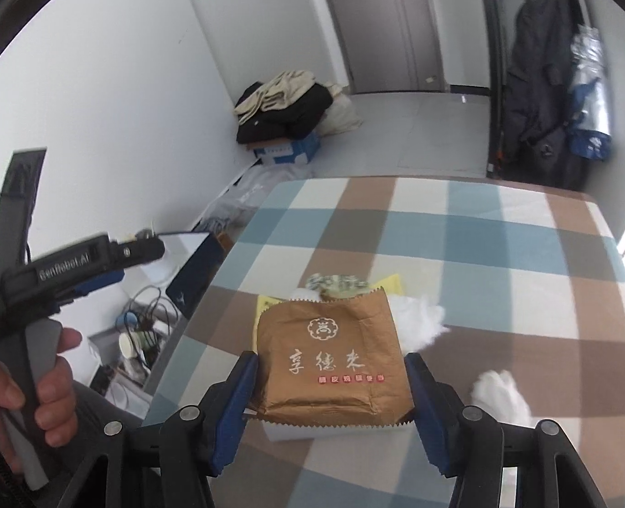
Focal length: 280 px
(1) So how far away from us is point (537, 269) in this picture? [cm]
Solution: Approx. 19.3 cm
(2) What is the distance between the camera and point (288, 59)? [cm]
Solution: Approx. 158.4 cm
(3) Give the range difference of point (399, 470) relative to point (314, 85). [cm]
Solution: Approx. -110.7 cm
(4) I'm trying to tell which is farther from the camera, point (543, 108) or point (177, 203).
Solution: Point (177, 203)
